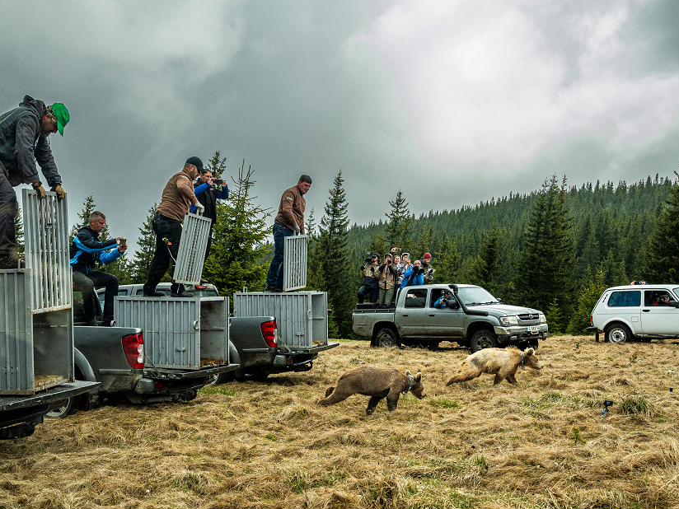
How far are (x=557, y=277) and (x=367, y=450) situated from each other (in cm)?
5780

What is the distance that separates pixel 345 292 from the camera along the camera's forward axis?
194ft

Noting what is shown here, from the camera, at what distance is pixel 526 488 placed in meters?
4.52

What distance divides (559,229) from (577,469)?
59098 millimetres

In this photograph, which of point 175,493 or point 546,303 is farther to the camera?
point 546,303

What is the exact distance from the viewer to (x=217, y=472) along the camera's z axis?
15.8ft

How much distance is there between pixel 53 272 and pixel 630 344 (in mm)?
15256

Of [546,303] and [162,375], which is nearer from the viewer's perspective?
[162,375]

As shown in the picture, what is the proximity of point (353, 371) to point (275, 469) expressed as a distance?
9.80 ft

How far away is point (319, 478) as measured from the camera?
4642 millimetres

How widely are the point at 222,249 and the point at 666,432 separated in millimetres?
17953

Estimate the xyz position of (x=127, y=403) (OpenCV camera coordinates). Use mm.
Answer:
(-2765, 1951, 7637)

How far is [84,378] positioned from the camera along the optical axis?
6539 millimetres

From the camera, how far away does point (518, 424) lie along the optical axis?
670cm

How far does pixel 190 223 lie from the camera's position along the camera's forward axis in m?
7.65

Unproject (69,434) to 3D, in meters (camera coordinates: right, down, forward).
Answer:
(-2.73, 1.83, 5.88)

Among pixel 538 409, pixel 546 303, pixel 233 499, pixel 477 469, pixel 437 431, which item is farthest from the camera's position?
pixel 546 303

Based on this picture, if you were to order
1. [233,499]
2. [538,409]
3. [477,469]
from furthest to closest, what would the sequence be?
[538,409] → [477,469] → [233,499]

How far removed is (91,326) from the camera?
7093mm

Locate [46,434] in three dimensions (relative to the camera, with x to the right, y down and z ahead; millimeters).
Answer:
(-2965, 1827, 5860)

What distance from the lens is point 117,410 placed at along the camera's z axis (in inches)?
283

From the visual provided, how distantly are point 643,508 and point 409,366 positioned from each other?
7.83 meters
